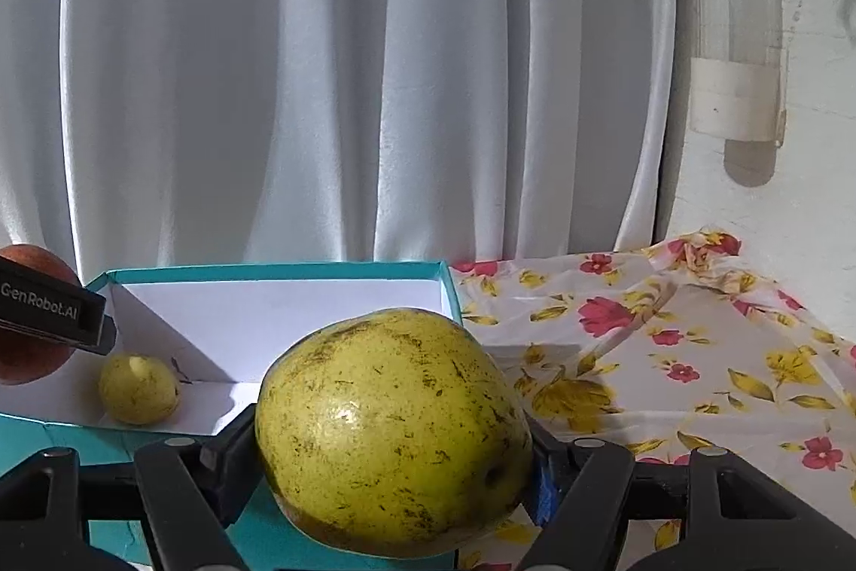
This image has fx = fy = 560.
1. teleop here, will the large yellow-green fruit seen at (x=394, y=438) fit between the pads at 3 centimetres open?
Nope
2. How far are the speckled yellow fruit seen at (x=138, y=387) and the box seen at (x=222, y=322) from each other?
Around 9.0 centimetres
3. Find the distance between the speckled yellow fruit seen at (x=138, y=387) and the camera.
Around 39.1 centimetres
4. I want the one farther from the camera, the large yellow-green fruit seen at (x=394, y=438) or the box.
The box
